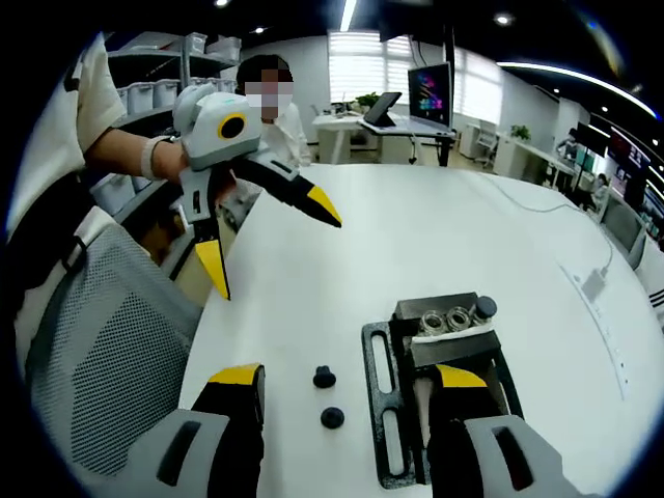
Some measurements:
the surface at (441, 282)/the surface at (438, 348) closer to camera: The surface at (438, 348)
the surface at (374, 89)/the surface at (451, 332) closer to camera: The surface at (451, 332)
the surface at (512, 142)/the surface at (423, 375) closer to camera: The surface at (423, 375)
